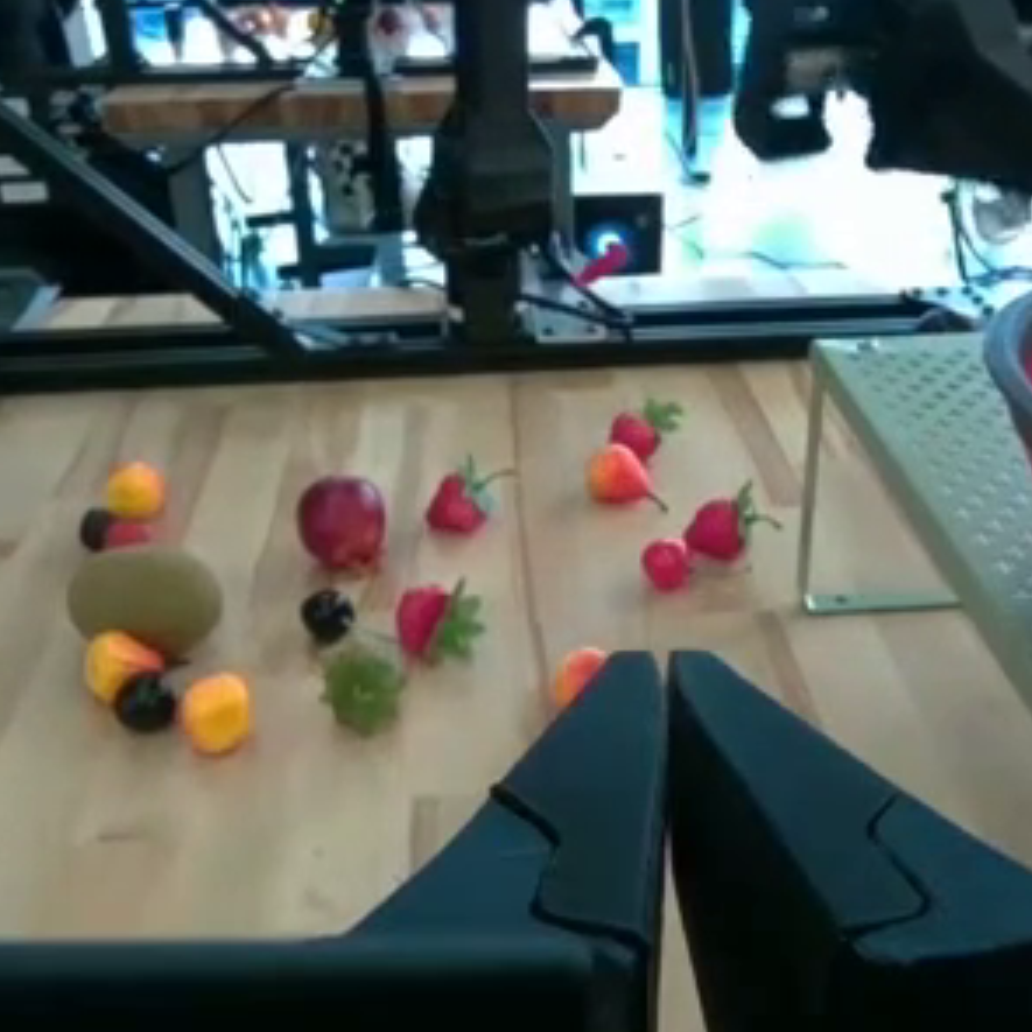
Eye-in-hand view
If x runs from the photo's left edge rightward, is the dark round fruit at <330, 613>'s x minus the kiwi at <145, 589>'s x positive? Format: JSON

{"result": "yes"}

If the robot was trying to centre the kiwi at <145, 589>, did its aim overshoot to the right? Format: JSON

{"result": "yes"}

